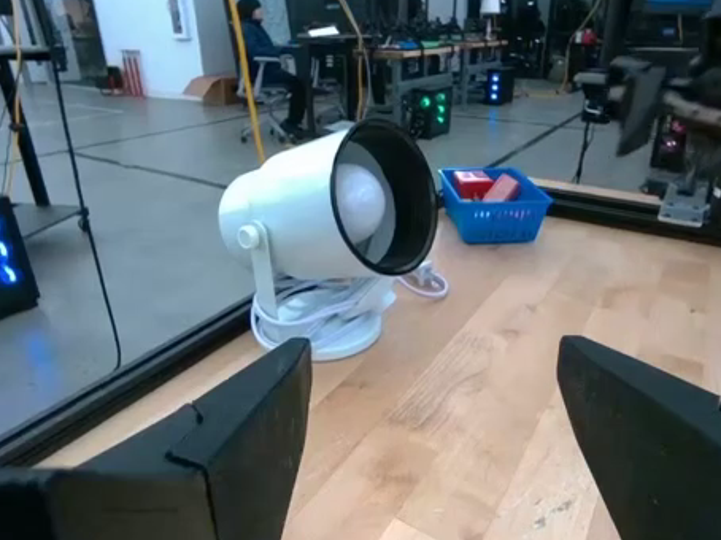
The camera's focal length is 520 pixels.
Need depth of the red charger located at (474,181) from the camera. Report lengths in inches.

27.0in

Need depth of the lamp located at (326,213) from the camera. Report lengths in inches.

12.7in

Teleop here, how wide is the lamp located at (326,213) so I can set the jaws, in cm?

14.4cm

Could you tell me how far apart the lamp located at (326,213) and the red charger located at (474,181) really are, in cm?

40.3cm

